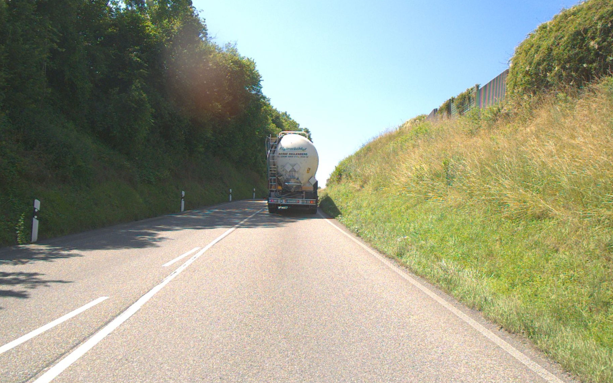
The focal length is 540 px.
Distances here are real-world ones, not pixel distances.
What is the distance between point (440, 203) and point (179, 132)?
2367 centimetres

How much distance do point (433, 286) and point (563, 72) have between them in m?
13.1

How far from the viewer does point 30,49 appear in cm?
1810

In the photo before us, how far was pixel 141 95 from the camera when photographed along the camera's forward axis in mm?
27655

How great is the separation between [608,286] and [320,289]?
13.1 ft

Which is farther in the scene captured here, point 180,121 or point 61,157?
point 180,121

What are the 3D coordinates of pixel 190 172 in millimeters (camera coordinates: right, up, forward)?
(-7923, 1261, 37236)

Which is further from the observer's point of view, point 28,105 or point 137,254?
point 28,105

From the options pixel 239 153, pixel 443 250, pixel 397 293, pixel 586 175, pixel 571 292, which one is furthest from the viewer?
pixel 239 153

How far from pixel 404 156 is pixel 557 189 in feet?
46.2

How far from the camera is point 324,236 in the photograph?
17286 millimetres

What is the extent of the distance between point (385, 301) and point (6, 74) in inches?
583

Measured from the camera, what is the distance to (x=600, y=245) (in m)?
8.21

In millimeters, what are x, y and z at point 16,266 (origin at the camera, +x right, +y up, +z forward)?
(-5224, -1286, 9811)

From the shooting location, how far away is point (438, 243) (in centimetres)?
1247

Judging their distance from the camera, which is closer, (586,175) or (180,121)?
(586,175)

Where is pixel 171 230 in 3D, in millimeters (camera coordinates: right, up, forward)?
(-4436, -1213, 17899)

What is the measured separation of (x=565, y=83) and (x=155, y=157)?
828 inches

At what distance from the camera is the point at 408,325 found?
6.33 metres

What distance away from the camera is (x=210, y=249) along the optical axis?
43.4ft

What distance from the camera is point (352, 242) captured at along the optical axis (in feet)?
51.1

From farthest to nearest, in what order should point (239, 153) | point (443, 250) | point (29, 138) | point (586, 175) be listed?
point (239, 153) → point (29, 138) → point (443, 250) → point (586, 175)

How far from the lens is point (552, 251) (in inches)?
357
